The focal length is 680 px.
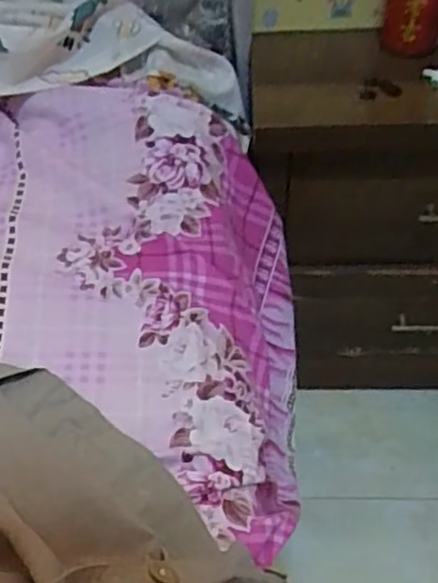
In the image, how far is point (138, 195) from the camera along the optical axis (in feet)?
2.013

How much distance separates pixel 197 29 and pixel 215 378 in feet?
1.455

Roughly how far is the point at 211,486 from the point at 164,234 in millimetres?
222

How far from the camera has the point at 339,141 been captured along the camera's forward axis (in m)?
0.678

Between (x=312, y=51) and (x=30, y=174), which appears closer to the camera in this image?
(x=30, y=174)

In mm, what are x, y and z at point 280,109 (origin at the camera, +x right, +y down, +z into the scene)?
(62, -185, 720)

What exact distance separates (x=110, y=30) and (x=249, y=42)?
17.0 cm

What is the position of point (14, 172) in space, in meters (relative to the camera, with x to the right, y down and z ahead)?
(-0.192, -0.111, 0.640)

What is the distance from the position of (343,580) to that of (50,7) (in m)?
0.750

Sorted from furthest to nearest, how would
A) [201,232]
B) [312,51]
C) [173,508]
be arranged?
[312,51]
[201,232]
[173,508]

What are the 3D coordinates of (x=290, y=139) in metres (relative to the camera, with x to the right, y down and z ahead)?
(0.069, -0.146, 0.680)

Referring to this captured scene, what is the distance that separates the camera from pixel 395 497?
0.910 meters

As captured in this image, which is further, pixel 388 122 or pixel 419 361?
pixel 419 361

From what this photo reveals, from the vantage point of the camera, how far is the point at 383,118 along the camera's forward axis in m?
0.695

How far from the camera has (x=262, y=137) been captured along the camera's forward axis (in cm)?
70.3

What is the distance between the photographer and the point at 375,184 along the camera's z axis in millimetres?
731

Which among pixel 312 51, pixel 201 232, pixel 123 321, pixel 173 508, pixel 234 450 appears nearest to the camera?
pixel 173 508

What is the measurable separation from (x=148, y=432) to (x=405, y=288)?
0.481m

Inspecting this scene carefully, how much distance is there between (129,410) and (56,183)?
0.797 feet

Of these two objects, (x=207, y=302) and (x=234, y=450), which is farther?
(x=207, y=302)

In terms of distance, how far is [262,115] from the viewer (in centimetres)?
72.6

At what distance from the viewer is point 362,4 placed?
0.777 m

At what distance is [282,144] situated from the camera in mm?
685
